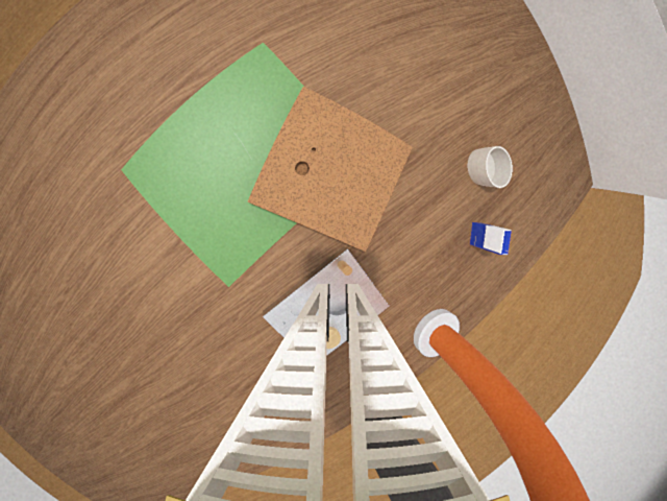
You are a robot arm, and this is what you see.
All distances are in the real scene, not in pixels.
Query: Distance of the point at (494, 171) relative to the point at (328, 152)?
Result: ~30 centimeters
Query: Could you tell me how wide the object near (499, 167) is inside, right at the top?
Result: ~6 centimeters
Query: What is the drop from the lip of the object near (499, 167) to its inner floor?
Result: ~4 centimeters
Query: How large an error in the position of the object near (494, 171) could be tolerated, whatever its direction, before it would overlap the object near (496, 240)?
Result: ~6 centimeters
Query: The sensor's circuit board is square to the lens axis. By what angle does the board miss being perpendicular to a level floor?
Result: ~70°
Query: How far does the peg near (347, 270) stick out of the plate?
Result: ~3 centimeters
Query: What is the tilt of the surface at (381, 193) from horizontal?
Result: ~0°
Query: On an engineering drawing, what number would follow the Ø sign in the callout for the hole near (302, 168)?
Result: ~2 centimeters
